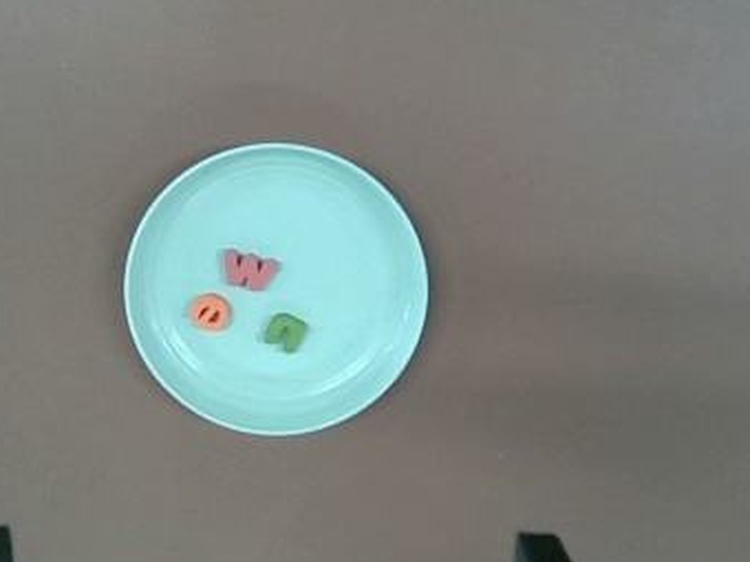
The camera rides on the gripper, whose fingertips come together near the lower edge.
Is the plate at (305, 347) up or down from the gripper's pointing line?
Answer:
down
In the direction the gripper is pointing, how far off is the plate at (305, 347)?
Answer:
0.424 meters
